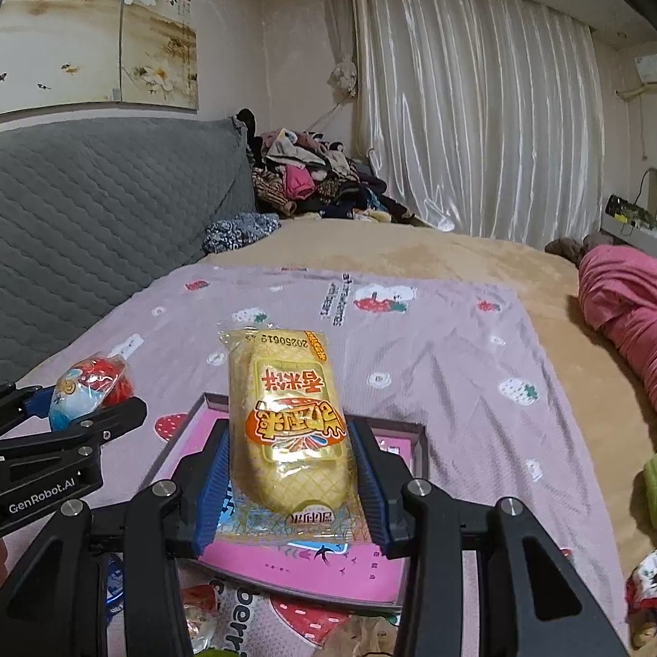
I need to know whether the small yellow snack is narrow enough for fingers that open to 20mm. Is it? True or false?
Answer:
False
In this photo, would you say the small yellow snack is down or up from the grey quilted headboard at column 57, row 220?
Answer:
down
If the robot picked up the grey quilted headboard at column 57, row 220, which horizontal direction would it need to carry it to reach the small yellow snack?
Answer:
right
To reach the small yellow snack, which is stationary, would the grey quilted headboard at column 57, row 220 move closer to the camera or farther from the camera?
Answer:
closer
